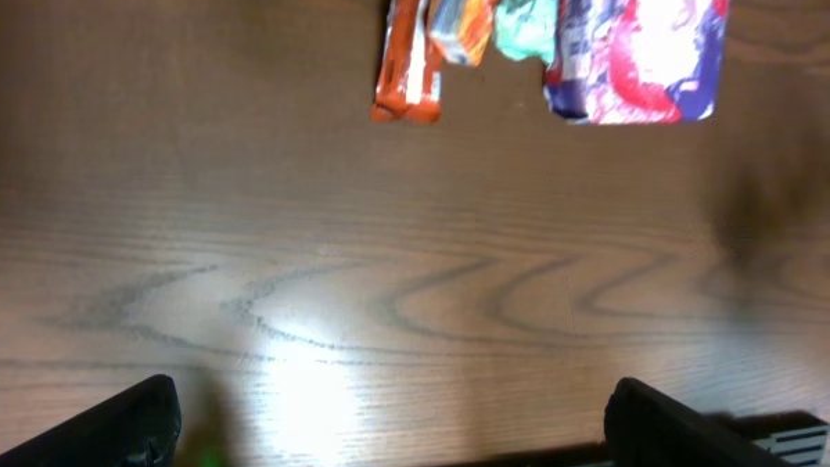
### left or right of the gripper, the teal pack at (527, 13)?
Right, as far as I can tell.

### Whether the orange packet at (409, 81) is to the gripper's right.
Yes.

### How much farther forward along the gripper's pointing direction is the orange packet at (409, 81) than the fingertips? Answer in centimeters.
26 centimeters more.

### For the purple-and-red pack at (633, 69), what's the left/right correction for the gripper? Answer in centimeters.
That's 17 centimeters right.

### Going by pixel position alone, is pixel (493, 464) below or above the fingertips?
Pixel (493, 464) appears below the fingertips in the picture.

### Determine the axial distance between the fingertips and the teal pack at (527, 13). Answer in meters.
0.27 meters more.

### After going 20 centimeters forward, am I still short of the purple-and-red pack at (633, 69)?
Yes.

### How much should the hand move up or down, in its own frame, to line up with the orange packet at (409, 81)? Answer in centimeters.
Move the gripper 4 centimeters up.

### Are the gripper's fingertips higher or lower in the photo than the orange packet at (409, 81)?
The gripper's fingertips are lower in the photo.

